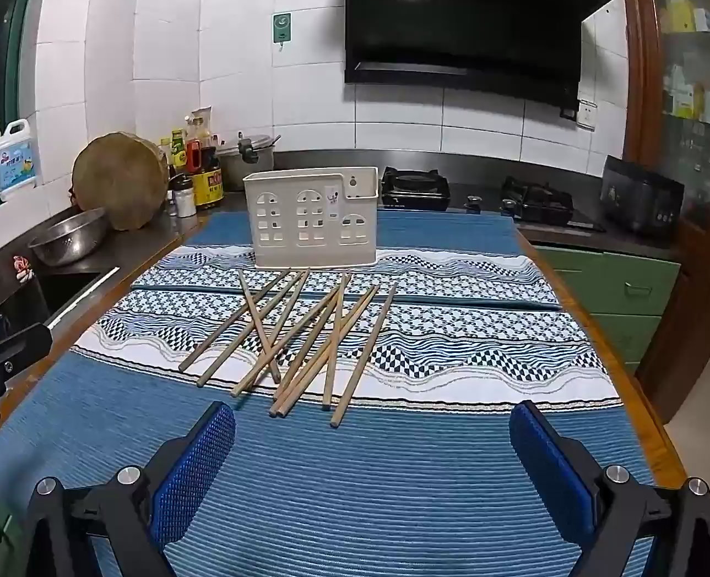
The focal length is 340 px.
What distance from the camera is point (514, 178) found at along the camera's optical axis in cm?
119.3

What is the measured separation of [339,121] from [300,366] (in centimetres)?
113.2

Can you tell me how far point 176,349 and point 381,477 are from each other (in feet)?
0.892

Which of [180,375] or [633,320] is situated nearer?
[180,375]

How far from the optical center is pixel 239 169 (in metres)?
1.085

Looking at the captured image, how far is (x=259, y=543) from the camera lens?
0.561ft

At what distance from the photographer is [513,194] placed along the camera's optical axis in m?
1.026

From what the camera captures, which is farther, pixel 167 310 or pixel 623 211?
pixel 623 211

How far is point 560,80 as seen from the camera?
93.1 centimetres

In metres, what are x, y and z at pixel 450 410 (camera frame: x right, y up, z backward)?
(0.083, -0.106, -0.274)

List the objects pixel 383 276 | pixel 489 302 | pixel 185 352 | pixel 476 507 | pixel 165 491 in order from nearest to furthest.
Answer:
pixel 165 491 → pixel 476 507 → pixel 185 352 → pixel 489 302 → pixel 383 276

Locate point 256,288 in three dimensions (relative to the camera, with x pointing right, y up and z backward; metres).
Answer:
(-0.138, 0.001, -0.462)

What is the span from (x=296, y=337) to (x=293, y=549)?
0.231 meters

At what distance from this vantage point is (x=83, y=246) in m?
0.687

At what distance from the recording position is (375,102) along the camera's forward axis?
1.152 m

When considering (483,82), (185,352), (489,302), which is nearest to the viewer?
(185,352)

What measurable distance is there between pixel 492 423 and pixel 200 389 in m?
0.274

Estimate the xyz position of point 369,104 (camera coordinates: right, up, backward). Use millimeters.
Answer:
(50, 701, -1158)

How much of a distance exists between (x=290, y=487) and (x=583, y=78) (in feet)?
5.247

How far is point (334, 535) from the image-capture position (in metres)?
0.179

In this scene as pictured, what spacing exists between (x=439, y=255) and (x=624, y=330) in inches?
34.54

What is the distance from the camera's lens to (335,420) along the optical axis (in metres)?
0.266

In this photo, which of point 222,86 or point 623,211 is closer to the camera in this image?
point 623,211
